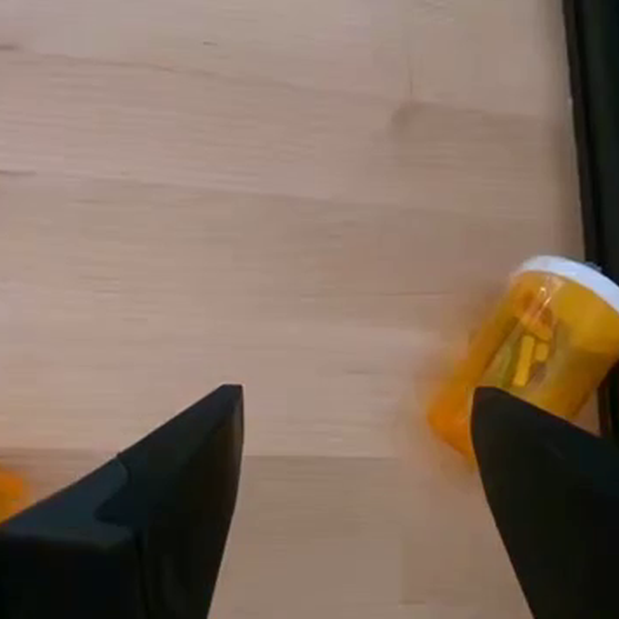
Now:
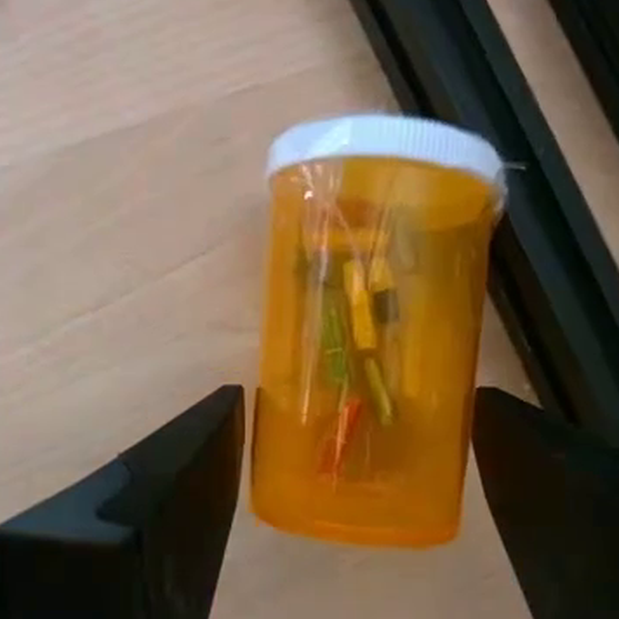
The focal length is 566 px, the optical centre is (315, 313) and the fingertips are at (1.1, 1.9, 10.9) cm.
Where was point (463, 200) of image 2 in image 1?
[609, 338]
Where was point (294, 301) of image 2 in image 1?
[495, 343]
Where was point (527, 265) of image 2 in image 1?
out of view
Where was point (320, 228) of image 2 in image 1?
[534, 313]
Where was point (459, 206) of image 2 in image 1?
[605, 341]
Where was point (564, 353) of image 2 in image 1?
out of view
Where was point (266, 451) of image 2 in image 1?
[449, 406]
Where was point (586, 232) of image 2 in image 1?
out of view
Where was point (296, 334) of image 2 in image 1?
[488, 360]
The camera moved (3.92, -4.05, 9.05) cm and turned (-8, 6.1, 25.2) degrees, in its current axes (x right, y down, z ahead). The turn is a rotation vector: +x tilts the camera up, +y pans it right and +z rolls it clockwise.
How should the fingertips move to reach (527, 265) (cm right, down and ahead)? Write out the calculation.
In image 1: out of view, so can't triangulate
Depth ≈ 12.4 cm
Right of the camera = (x − centre x) × depth / focal length = (527 − 315) × 12.4 / 566 = 4.6 cm
Down from the camera = (y − centre y) × depth / focal length = (265 − 313) × 12.4 / 566 = -1.1 cm
Offset = (right, down, depth) − fingertips = (4.6, -1.1, 12.4) − (1.1, 1.9, 10.9) = (3.5, -3.0, 1.5) cm
Is that point where the fingertips would close? no
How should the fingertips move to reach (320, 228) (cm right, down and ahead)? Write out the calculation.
In image 1: (534, 313)
Lens distortion: small
Corrected for the turn = (534, 313) rotated by (8, -6.1, -25.2) degrees = (435, 158)
Shift in x = 435 − 320 = 115 px
Pixels from centre = 435 − 315 = 120 px
Depth = (focal length × move right − pixels from centre × move ahead) / shift = (566 × 3.92 − 120 × 9.05) / 115 = (2218.72 − 1086) / 115 = 1132.72 / 115 = 9.8 cm
Right of the camera = (x − centre x) × depth / focal length = (320 − 315) × 9.8 / 566 = 0.1 cm
Down from the camera = (y − centre y) × depth / focal length = (228 − 313) × 9.8 / 566 = -1.5 cm
Offset = (right, down, depth) − fingertips = (0.1, -1.5, 9.8) − (1.1, 1.9, 10.9) = (-1.0, -3.4, -1.1) cm
Is that point where the fingertips would close? no
